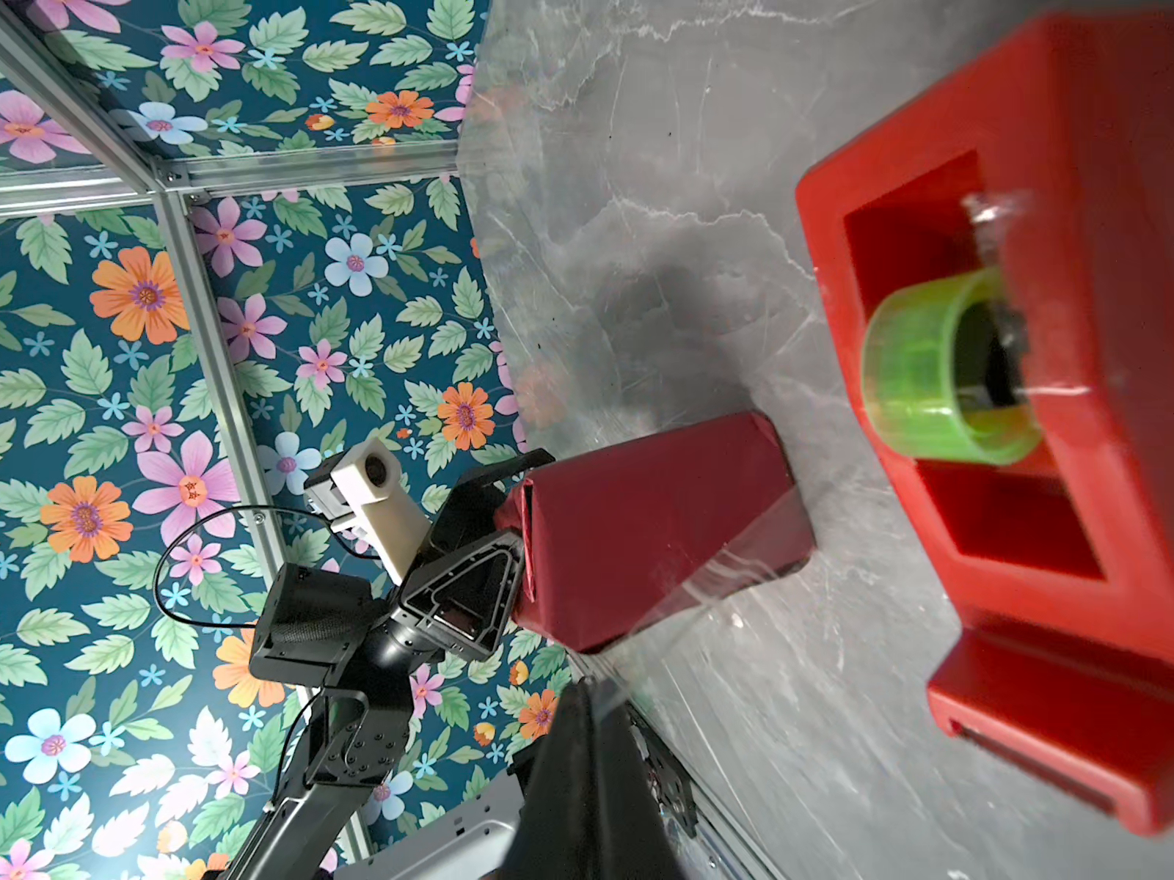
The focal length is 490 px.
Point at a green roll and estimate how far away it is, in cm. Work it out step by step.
Pixel: (947, 411)
Edge pixels: (918, 284), (963, 461)
Apparent size = sqrt((963 - 918)^2 + (461 - 284)^2) = 183 px
Actual size ≈ 3.6 cm
Distance = focal length * actual size / apparent size = 490 * 3.6 / 183 = 9.6 cm
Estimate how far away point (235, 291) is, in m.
0.70
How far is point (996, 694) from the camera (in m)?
0.12
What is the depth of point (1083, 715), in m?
0.10
